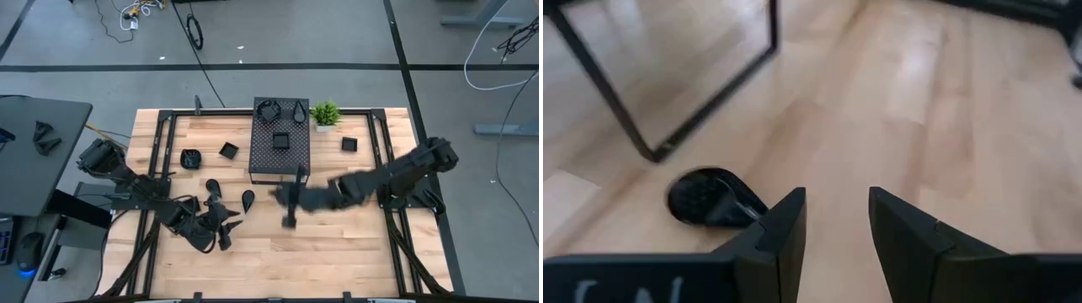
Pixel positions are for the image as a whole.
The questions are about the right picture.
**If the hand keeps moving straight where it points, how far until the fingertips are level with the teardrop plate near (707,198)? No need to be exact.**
Approx. 80 mm.

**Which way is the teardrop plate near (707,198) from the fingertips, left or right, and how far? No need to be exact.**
89 mm to the left.

